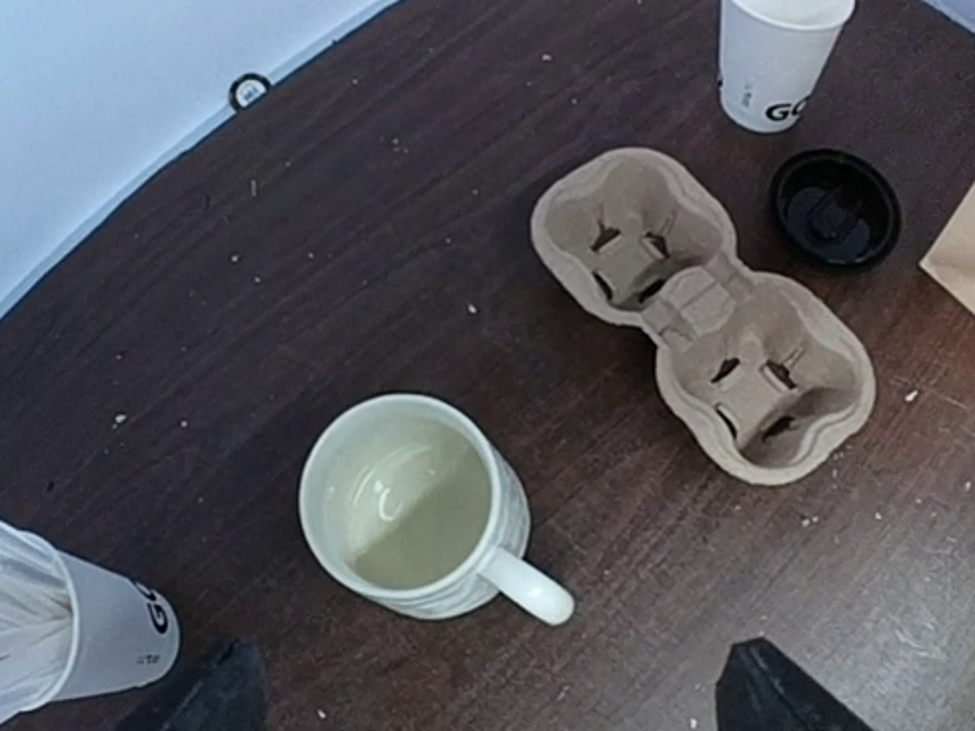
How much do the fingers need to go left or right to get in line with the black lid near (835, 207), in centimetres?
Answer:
Roughly 22.5 cm right.
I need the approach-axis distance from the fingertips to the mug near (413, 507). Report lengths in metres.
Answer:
0.218 m or so.
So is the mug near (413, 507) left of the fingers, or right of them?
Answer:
Left, I think.
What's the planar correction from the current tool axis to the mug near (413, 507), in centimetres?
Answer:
Move 4.3 cm left and 14.3 cm down.
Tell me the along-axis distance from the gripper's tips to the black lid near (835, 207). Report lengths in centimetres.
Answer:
Still 33.6 cm.
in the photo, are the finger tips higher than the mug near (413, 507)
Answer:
No.
